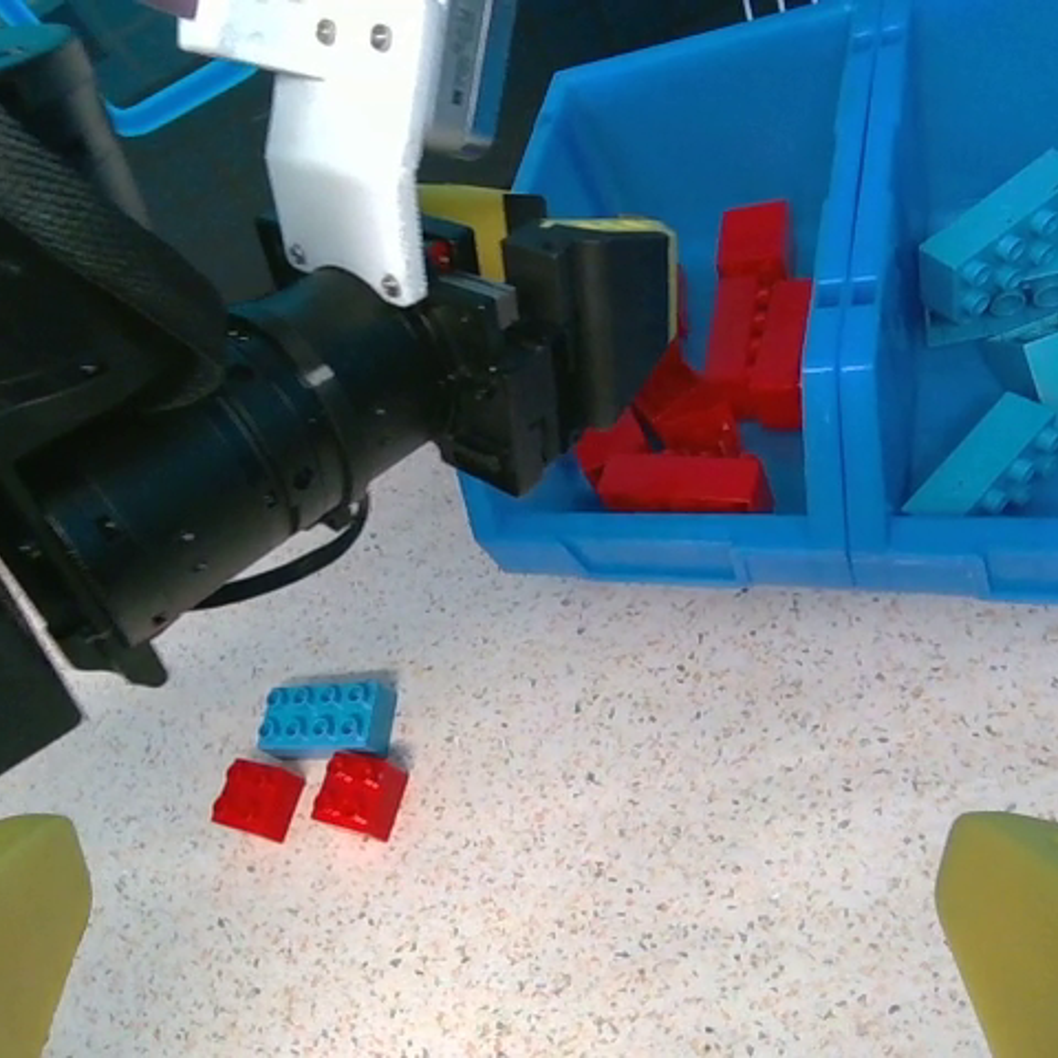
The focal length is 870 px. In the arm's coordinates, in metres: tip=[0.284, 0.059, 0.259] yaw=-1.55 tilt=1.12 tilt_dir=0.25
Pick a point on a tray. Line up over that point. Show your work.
Tray: pixel (671, 549)
Spot straight below the gripper: (829, 1040)
Gap right in the picture ≈ -0.018 m
Gap up in the picture ≈ 0.164 m
Picture right, in the arm's axes = (cos(yaw), sin(yaw)) = (cos(-1.55), sin(-1.55)) = (0.021, -1.000)
Picture up, in the arm's axes = (-sin(yaw), cos(yaw)) = (1.000, 0.021)
Move = gap right × picture right + gap up × picture up = -0.018 × (0.021, -1.000) + 0.164 × (1.000, 0.021) = (0.164, 0.021) m
Target = tip + move = (0.284, 0.059) + (0.164, 0.021) = (0.448, 0.080) m
Distance to move = √(0.164² + 0.021²) = 0.165 m
Lined up before the move (within 0.02 m)? 0.165 ≥ 0.02, so no
